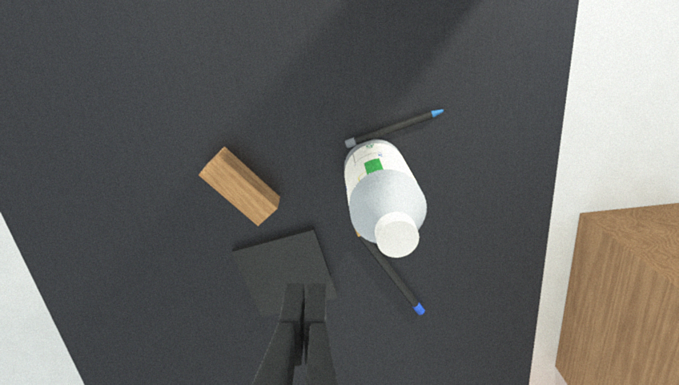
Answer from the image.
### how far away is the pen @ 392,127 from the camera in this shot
About 395 mm.

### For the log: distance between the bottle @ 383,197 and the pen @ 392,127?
They're about 115 mm apart.

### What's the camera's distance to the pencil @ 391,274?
Around 463 mm.

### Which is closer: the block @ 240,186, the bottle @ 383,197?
the bottle

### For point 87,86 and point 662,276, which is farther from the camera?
That would be point 662,276.

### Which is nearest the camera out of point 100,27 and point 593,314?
The closer one is point 100,27.

